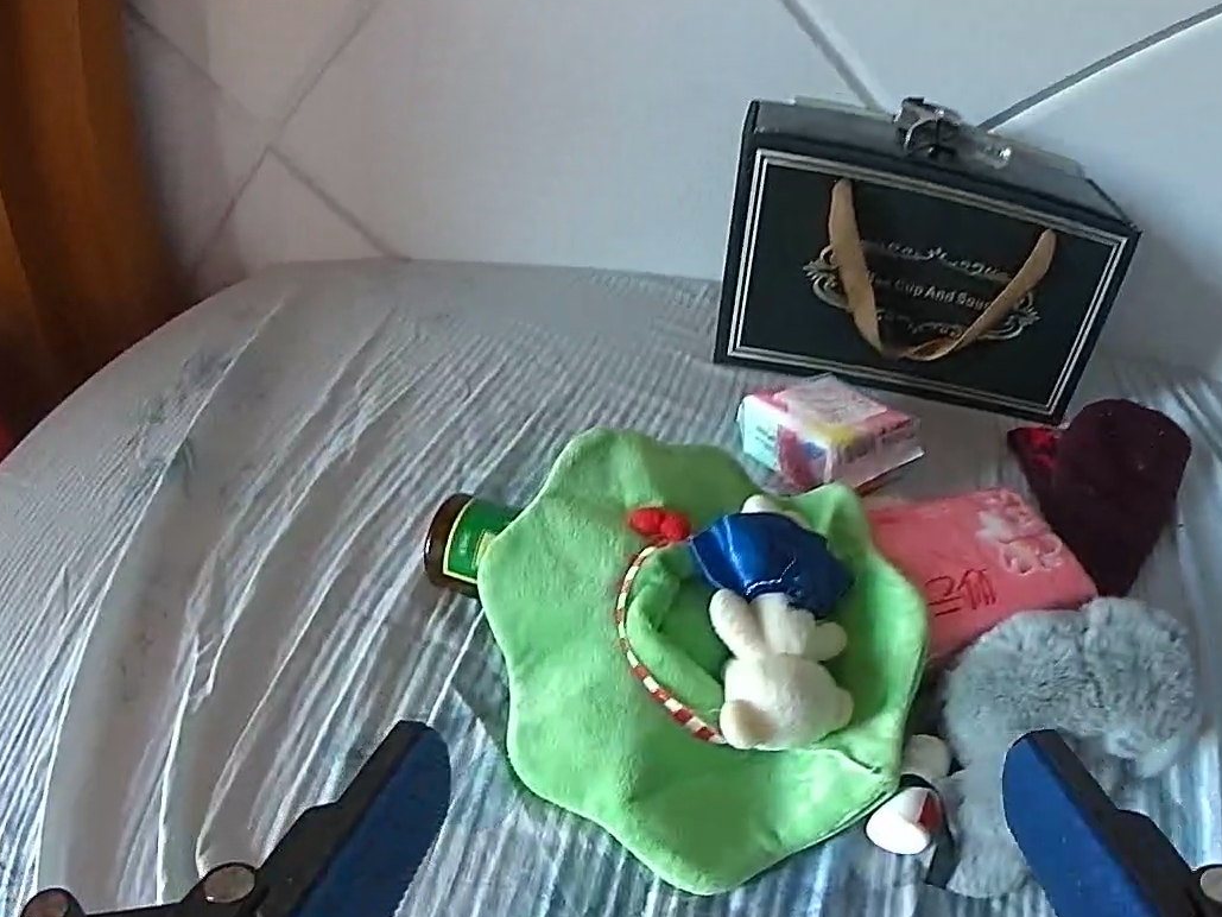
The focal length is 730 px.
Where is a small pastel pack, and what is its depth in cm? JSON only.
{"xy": [824, 434], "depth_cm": 40.0}
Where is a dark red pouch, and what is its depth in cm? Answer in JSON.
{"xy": [1115, 475], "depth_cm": 42.8}
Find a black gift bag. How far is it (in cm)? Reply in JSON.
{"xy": [925, 261], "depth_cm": 45.1}
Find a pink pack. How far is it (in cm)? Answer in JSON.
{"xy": [973, 558], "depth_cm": 34.3}
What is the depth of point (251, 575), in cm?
35.0
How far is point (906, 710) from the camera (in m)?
0.300
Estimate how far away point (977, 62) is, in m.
0.469
